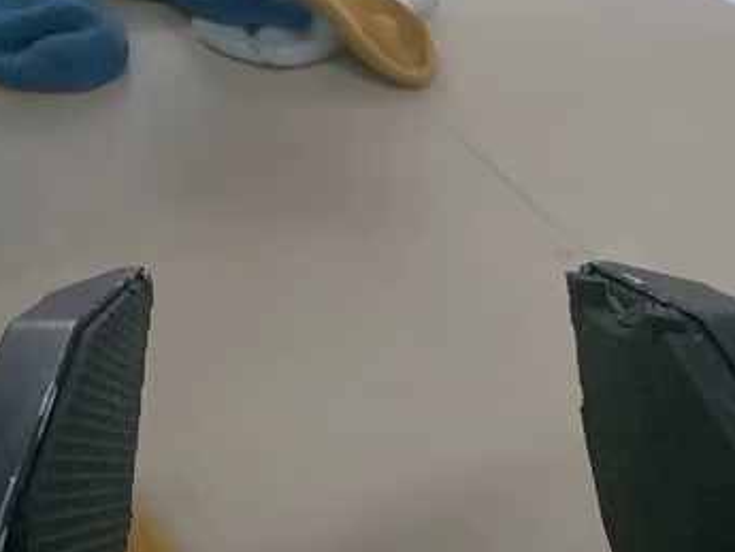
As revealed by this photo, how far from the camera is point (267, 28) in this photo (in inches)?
15.12

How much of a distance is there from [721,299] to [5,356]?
2.61 inches

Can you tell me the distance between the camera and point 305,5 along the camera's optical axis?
15.50 inches

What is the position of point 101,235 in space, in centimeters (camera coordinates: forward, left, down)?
(27.0, 8.8, -1.3)

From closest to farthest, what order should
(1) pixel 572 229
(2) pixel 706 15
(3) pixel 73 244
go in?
(3) pixel 73 244
(1) pixel 572 229
(2) pixel 706 15

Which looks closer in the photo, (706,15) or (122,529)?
(122,529)

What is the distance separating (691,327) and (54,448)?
0.184 feet

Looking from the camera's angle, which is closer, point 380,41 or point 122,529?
point 122,529

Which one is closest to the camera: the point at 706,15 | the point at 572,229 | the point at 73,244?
the point at 73,244

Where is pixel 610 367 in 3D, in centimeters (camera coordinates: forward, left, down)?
(9.1, -2.5, 0.9)

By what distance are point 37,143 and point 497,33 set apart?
294 millimetres

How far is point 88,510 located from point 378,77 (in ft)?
1.175

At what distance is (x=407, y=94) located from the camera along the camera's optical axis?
405 mm

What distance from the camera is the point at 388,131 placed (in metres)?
0.374

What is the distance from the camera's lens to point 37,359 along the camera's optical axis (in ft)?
0.235

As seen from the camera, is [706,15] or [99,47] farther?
[706,15]

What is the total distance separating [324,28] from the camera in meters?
0.399

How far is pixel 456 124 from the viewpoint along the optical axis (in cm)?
39.7

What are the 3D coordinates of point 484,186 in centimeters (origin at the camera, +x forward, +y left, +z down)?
(36.4, -4.9, -3.9)

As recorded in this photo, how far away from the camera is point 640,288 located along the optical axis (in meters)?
0.089

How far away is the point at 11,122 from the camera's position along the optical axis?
0.298 m

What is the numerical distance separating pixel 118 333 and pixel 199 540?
13.2 centimetres

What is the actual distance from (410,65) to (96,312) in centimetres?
35.0
